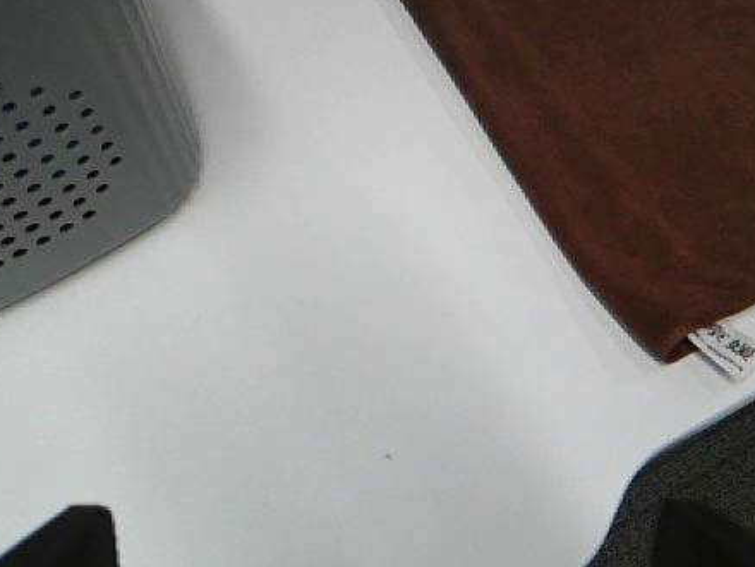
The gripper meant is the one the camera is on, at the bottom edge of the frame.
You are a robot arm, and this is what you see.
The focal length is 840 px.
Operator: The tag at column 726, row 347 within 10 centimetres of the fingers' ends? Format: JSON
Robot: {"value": false}
